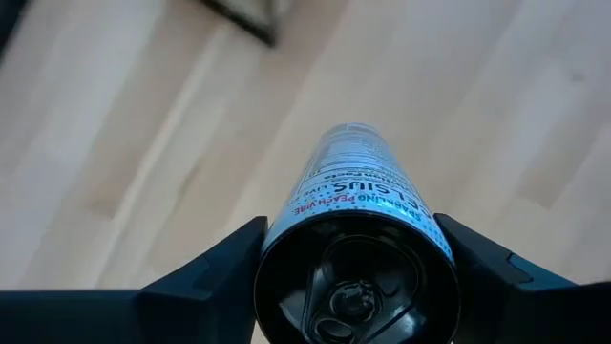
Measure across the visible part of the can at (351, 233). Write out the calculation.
Actual span ≈ 4.6 cm
Edges: (267, 233), (442, 233)
Span in pixels = 442 - 267 = 175 px
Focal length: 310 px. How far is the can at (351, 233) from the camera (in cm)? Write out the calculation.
Depth = focal length * actual span / span in pixels = 310 * 4.6 / 175 = 8.1 cm
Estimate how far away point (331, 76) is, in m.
0.289
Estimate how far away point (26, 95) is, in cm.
27.4
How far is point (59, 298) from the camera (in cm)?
3.6
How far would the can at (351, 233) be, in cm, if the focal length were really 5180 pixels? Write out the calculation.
Depth = focal length * actual span / span in pixels = 5180 * 4.6 / 175 = 136.2 cm
